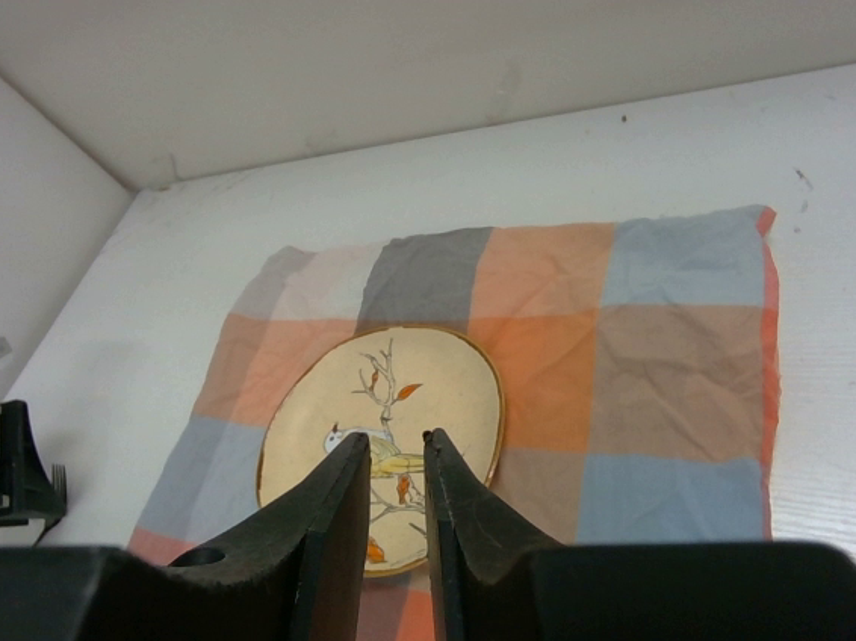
how far sideways is the plate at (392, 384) from the tool tip
=> left by 0.013 metres
how far do I still have to push forward to be even with the plate
=> 0.209 metres
